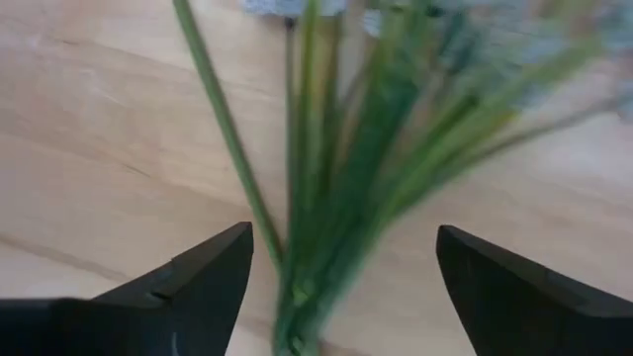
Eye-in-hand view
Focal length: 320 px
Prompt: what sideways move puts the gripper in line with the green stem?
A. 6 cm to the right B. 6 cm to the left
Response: B

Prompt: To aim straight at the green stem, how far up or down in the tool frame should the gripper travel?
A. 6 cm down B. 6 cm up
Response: B

